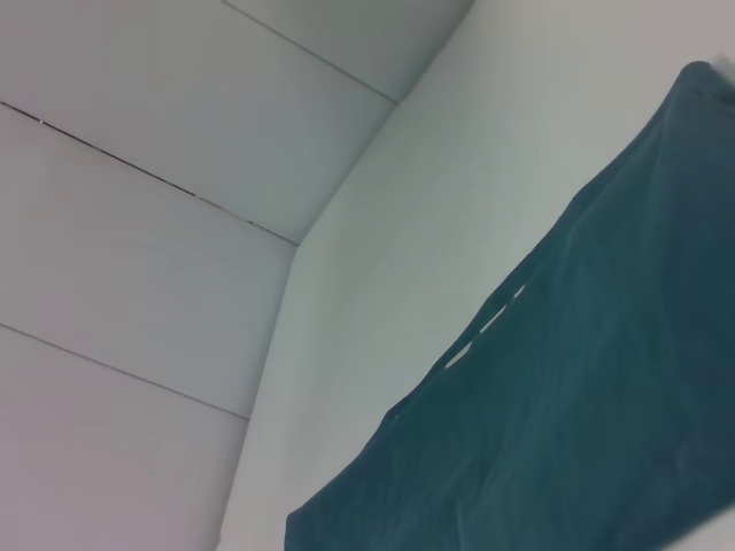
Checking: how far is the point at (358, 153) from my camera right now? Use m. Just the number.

1.15

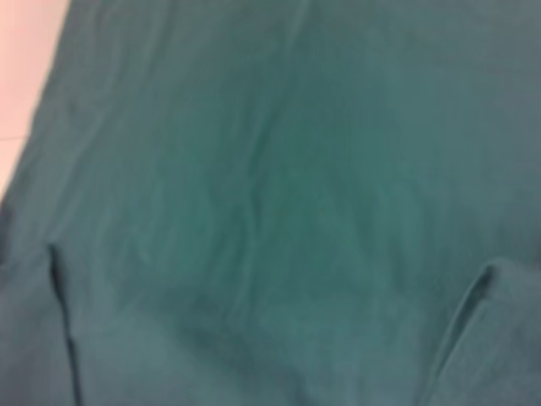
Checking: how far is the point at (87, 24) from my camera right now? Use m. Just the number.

0.53

